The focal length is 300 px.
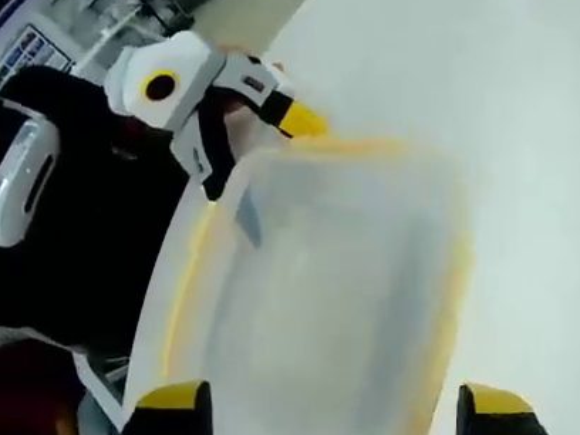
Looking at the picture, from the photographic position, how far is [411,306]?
0.594 ft

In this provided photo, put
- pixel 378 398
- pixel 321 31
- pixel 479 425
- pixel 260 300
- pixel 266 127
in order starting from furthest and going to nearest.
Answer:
pixel 321 31
pixel 266 127
pixel 260 300
pixel 378 398
pixel 479 425

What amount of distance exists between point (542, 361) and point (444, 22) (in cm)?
38.8

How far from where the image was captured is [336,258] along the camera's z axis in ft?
0.717

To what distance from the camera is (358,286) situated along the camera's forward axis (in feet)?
0.663

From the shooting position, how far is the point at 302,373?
0.633 ft

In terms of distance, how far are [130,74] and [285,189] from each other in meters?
0.166

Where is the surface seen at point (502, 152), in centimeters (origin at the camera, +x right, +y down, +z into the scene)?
(16.7, -5.9, 19.5)

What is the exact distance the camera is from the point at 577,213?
0.149m

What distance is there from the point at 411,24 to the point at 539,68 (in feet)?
0.550

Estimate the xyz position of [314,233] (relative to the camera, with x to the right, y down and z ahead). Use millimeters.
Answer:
(19, 13, 234)

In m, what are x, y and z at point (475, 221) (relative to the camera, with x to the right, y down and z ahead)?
(0.130, -0.001, 0.185)

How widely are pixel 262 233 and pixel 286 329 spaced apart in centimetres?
8.4

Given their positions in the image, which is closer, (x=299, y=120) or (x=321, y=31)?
(x=299, y=120)

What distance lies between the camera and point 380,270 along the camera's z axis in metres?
0.200

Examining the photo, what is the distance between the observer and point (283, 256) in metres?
0.238

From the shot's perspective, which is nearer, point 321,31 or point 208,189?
point 208,189

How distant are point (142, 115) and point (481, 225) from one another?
26.6 cm

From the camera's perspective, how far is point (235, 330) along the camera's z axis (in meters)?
0.230

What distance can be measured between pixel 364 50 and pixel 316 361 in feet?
1.085

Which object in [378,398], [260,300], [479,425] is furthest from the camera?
[260,300]

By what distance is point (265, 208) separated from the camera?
0.871ft

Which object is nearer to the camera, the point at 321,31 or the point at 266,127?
the point at 266,127
